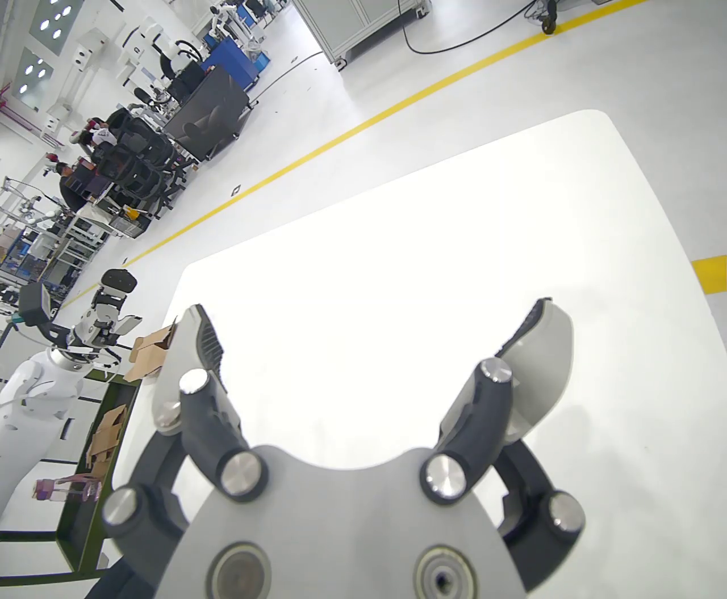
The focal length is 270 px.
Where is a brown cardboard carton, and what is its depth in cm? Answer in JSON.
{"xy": [104, 439], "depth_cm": 89.0}
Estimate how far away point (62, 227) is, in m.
3.991
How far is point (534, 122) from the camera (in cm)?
111.8
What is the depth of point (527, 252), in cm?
30.9
